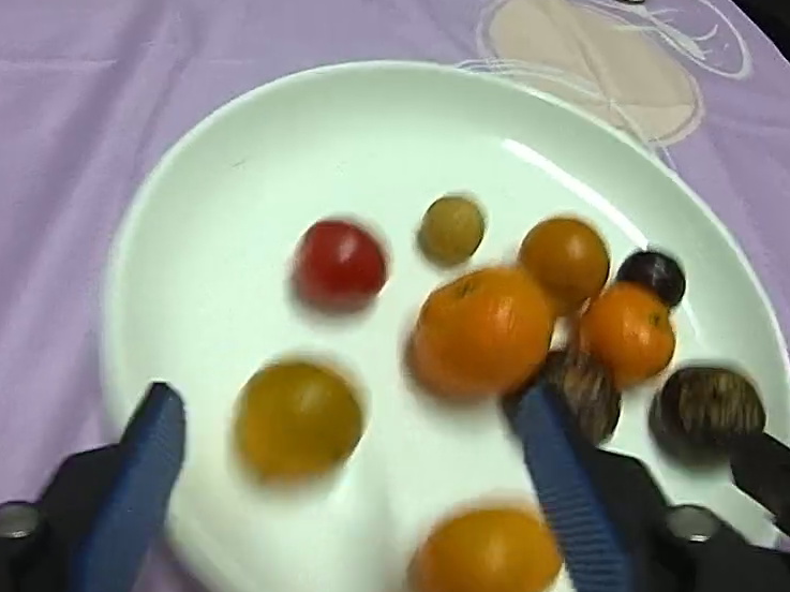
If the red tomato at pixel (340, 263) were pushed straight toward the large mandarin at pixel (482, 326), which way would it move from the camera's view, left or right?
right

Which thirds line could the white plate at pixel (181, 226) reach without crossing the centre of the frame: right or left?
left

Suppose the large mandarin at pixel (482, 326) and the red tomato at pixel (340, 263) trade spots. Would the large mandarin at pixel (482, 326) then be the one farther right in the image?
no

